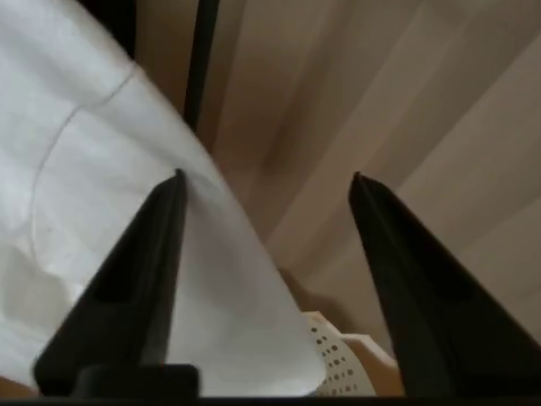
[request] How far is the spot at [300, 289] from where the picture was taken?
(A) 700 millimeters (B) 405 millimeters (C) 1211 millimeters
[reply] (C) 1211 millimeters
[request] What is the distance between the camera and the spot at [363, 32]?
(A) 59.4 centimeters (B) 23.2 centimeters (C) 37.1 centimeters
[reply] (A) 59.4 centimeters
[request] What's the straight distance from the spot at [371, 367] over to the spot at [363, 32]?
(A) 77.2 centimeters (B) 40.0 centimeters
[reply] (A) 77.2 centimeters
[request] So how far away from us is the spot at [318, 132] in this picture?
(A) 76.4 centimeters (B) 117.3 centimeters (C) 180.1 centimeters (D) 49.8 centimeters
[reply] (A) 76.4 centimeters
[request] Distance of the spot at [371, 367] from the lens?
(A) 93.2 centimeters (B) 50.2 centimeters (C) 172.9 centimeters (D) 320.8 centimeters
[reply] (A) 93.2 centimeters
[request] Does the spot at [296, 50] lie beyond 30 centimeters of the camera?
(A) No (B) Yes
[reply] (B) Yes
